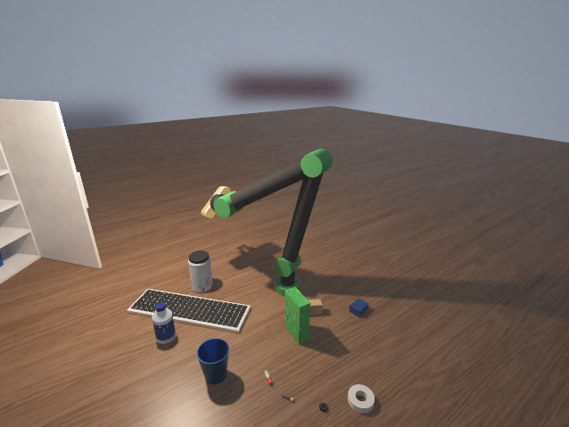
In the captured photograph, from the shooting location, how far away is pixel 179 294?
1.292m

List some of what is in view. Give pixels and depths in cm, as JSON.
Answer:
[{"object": "cup", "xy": [212, 355], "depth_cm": 99.1}, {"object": "bottle", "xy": [163, 324], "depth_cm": 105.4}, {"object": "jar", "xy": [200, 271], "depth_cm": 127.7}]

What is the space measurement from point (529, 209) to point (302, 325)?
1864mm

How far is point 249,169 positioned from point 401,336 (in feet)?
6.518

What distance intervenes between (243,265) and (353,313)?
544 mm

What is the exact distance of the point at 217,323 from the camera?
1.154 m

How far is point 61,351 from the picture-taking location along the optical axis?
3.458ft

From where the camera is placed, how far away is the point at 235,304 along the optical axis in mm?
1238

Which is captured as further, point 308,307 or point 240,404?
point 308,307

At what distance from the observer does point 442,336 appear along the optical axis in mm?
1124

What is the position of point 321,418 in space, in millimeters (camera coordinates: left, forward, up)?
(-96, 864, -536)

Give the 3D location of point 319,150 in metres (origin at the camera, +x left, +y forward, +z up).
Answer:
(-0.114, 1.073, 0.206)

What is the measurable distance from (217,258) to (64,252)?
0.678 metres

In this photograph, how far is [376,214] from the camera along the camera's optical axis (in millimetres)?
2012

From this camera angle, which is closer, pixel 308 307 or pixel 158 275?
pixel 308 307

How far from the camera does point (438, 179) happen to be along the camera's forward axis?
261.0 cm

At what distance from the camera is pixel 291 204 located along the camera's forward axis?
213.9 cm

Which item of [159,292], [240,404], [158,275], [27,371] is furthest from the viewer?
[158,275]
